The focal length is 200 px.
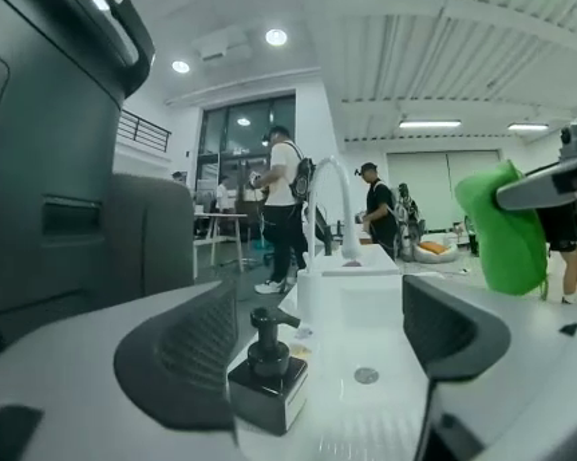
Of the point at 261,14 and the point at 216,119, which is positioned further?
the point at 216,119

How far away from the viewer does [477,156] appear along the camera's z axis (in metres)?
3.71

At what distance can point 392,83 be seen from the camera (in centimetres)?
213.1

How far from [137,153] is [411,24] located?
6313 mm

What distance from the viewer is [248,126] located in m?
5.21

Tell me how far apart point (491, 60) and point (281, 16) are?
392.0cm

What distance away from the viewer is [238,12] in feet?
8.49

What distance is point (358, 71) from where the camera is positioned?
1.98m

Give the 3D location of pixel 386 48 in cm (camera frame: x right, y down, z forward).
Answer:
(106.3, -201.7, 150.0)

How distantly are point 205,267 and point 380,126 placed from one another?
4096mm

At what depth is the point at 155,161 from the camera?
17.026 ft

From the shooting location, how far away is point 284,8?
2441mm

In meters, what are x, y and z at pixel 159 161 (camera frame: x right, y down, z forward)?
(-3.855, -1.841, 5.319)

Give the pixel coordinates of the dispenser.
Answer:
[265,373]

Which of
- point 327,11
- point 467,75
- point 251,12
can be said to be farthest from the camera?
point 251,12

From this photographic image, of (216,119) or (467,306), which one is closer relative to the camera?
(467,306)

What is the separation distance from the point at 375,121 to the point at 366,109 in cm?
66.3

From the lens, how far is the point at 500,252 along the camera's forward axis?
13.3cm
